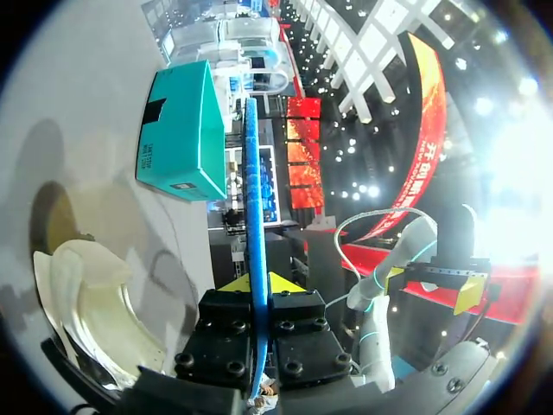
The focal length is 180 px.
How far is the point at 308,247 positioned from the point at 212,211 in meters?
3.199

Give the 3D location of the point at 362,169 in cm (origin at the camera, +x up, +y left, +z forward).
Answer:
(108.1, -267.9, 479.3)

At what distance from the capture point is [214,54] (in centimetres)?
345.2

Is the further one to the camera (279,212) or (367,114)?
(279,212)

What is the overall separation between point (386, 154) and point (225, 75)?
4884 mm

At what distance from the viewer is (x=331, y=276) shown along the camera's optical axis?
2.628 metres

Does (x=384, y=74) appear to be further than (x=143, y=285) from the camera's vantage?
Yes

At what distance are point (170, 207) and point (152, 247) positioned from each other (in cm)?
15.5

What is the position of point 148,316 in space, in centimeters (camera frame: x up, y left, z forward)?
(-21.4, 24.1, 25.1)

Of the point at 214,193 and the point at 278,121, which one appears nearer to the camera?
the point at 214,193

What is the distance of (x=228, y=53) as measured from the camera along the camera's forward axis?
3608 millimetres

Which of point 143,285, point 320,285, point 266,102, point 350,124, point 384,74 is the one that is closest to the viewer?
point 143,285

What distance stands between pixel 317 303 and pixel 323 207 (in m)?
6.491

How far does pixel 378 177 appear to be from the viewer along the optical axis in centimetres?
422.0

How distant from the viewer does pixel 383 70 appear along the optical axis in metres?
3.105

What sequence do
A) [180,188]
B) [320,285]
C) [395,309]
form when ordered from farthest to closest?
[395,309] → [320,285] → [180,188]

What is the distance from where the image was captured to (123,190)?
9.60 inches

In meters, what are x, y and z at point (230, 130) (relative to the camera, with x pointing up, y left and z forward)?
(2.586, 1.360, 5.684)

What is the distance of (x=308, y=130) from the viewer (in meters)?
6.097

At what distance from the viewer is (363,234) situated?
4766 mm

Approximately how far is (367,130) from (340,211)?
2.765 m

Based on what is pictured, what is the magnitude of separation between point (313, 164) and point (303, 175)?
0.520 meters

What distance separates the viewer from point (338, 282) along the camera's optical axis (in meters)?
2.647
